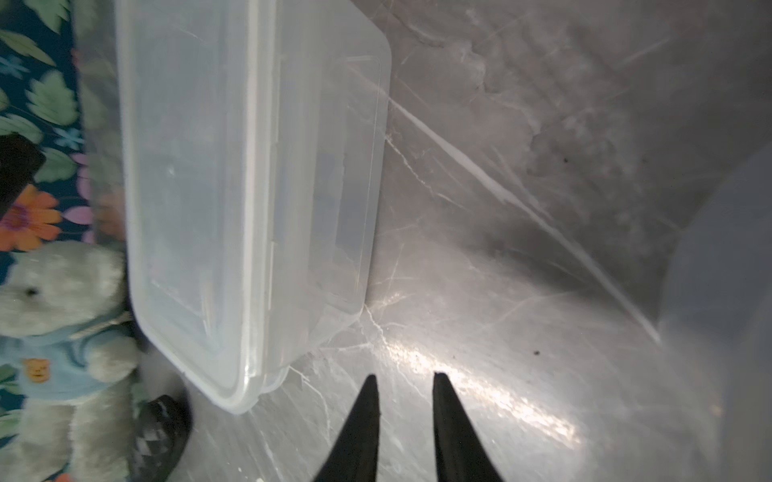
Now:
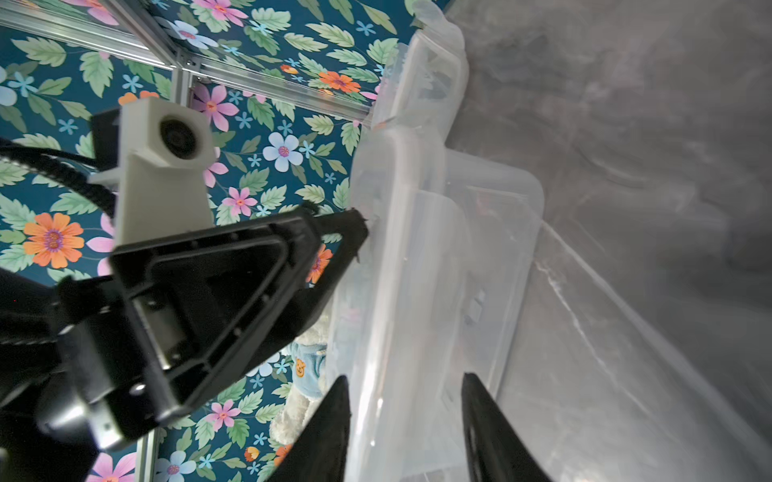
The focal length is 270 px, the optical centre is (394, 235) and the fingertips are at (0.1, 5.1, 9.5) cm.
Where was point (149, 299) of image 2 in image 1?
out of view
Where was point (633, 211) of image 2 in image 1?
[437, 65]
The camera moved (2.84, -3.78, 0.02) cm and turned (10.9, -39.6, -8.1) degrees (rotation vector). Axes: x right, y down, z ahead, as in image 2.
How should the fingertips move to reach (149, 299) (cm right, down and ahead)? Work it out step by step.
Match in image 1: out of view, so can't triangulate
Estimated depth ≈ 9.9 cm
Right of the camera = (x - centre x) · depth / focal length = (149 - 394) · 9.9 / 270 = -9.0 cm
Down from the camera = (y - centre y) · depth / focal length = (299 - 235) · 9.9 / 270 = 2.3 cm
Offset = (right, down, depth) - fingertips = (-9.0, 2.3, 9.9) - (0.1, 5.1, 9.5) = (-9.1, -2.8, 0.4) cm
Would closing now pinch that exact spot? no
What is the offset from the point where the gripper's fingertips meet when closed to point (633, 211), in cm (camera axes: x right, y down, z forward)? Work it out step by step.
Match in image 1: (437, 65)
Lens distortion: small, but non-square pixels can throw off triangulation
Estimated depth ≈ 9.8 cm
Right of the camera = (x - centre x) · depth / focal length = (633 - 394) · 9.8 / 270 = 8.7 cm
Down from the camera = (y - centre y) · depth / focal length = (211 - 235) · 9.8 / 270 = -0.9 cm
Offset = (right, down, depth) - fingertips = (8.7, -0.9, 9.8) - (0.1, 5.1, 9.5) = (8.6, -6.0, 0.3) cm
Would closing now pinch that exact spot? no
